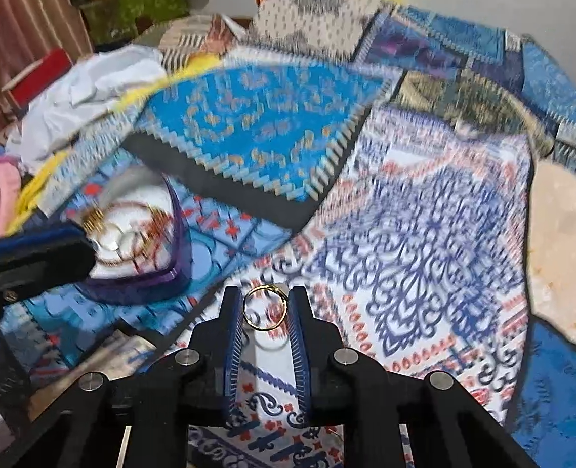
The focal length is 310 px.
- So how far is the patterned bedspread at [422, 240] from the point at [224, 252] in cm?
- approx 13cm
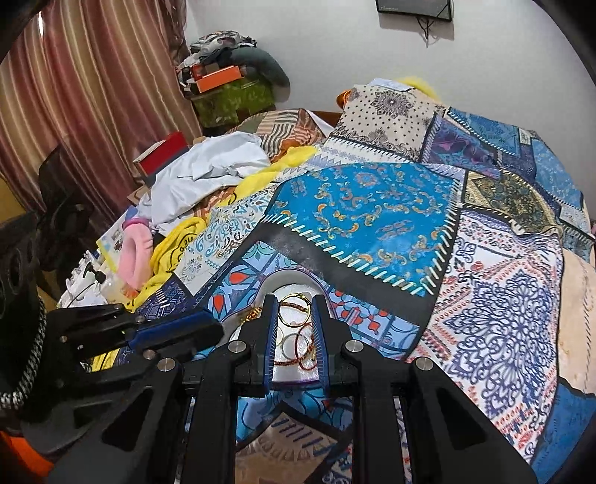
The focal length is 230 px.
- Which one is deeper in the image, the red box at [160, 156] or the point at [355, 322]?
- The red box at [160, 156], I'd say.
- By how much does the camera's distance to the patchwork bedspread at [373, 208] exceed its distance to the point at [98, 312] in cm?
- Just about 14cm.
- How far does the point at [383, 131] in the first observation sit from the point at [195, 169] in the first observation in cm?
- I'd say 17cm.
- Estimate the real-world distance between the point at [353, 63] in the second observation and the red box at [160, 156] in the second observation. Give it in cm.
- Somewhere around 121cm.
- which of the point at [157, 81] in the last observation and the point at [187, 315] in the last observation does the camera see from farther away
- My answer is the point at [157, 81] in the last observation.
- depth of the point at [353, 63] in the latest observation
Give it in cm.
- About 102cm.
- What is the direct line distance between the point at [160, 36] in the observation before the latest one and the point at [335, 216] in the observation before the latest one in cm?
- Roughly 107cm in a straight line.
